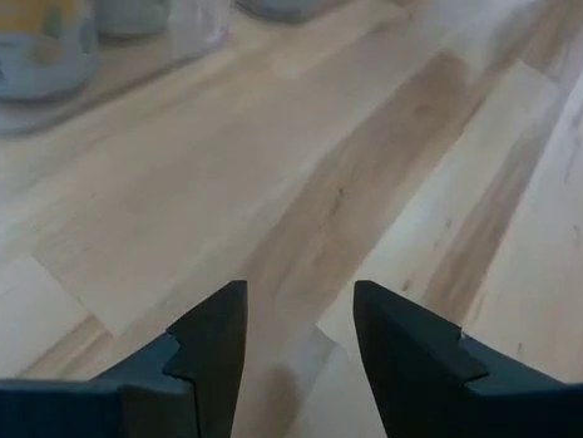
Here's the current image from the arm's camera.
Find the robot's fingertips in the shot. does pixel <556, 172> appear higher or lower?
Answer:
higher
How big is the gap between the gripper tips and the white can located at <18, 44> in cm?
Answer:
about 13.2 centimetres
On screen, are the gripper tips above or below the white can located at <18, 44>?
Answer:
below
